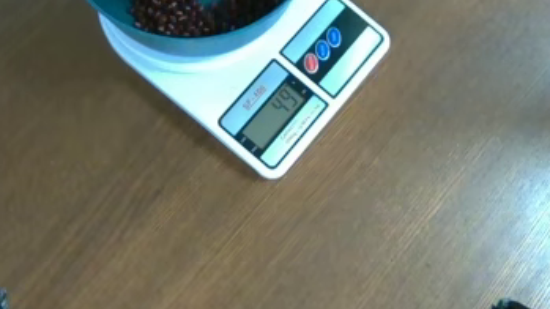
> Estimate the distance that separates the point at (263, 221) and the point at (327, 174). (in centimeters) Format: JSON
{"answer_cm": 6.1}
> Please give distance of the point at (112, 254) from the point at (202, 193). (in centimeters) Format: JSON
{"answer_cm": 8.0}
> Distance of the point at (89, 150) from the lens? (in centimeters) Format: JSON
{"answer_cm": 39.3}
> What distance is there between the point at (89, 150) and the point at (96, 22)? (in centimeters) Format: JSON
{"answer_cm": 11.1}
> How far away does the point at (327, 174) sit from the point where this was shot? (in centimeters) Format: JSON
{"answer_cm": 39.8}
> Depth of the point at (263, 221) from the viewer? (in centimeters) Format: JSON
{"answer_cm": 38.6}
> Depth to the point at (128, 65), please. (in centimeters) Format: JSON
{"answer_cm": 41.2}
